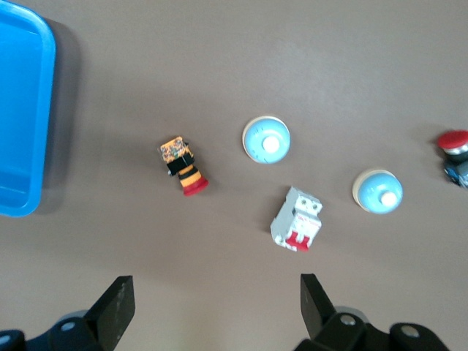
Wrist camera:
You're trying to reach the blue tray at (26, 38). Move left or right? left
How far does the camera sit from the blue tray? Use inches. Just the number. 13.4
